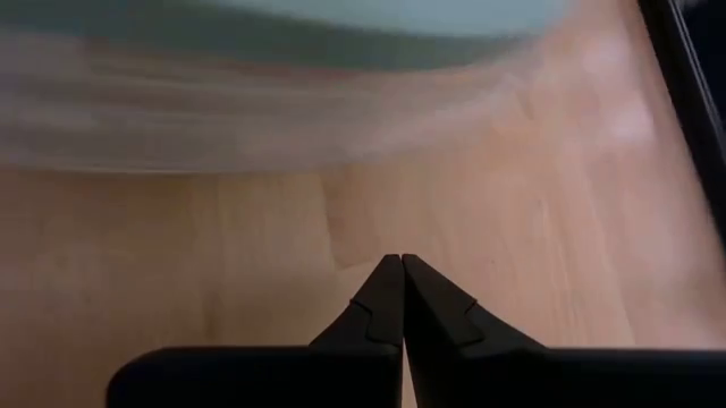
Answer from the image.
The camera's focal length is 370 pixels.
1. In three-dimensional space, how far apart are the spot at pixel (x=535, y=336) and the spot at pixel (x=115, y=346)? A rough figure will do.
approx. 173mm
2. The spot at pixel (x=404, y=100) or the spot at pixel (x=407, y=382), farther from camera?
the spot at pixel (x=404, y=100)
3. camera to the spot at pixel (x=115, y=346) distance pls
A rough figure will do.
approx. 99mm
